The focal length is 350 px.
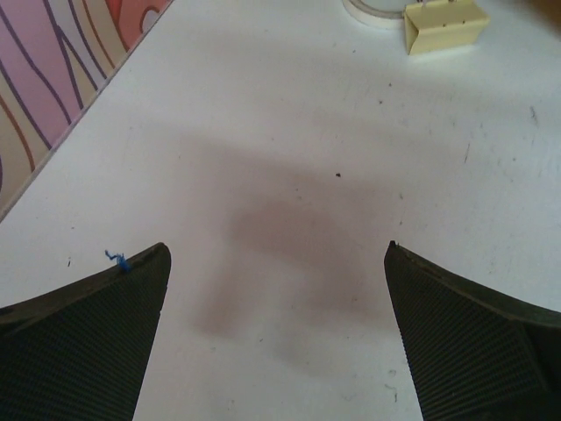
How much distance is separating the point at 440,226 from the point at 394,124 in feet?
0.256

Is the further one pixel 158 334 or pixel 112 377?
pixel 158 334

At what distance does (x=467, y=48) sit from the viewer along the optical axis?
0.847ft

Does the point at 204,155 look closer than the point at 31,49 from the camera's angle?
Yes

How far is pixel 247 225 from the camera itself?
216 mm

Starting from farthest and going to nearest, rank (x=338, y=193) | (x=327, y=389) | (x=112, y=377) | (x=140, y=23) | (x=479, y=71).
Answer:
(x=140, y=23), (x=479, y=71), (x=338, y=193), (x=327, y=389), (x=112, y=377)

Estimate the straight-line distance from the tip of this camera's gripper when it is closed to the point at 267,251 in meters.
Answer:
0.059

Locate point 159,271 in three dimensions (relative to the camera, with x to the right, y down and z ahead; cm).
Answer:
(-4.8, 2.5, 13.8)

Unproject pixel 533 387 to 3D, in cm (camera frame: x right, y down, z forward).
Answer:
(4.8, 3.4, 6.5)

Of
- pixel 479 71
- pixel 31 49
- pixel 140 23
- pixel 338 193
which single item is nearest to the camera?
pixel 338 193

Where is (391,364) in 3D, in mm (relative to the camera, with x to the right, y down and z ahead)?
(58, 80, 178)

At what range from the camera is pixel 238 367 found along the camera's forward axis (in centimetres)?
18.3

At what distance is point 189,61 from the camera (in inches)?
10.93

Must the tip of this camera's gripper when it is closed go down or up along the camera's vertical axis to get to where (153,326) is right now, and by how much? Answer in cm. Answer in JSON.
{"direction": "down", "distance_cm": 2.6}

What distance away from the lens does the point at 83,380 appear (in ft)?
0.274

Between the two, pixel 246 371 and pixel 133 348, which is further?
pixel 246 371

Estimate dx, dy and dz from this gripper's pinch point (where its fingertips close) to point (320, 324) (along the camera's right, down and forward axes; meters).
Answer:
(0.024, 0.045, 0.039)

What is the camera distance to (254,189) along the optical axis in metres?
0.226

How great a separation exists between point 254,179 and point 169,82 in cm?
11.5

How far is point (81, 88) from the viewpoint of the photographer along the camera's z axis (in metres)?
0.324

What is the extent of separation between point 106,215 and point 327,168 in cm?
14.9

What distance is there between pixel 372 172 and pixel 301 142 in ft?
0.173

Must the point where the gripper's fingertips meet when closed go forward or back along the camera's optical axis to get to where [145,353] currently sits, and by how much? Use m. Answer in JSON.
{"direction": "back", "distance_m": 0.027}

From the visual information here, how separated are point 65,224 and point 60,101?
0.148 metres

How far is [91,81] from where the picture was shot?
332 millimetres

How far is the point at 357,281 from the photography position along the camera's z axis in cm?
19.6

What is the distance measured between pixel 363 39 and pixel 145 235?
221mm
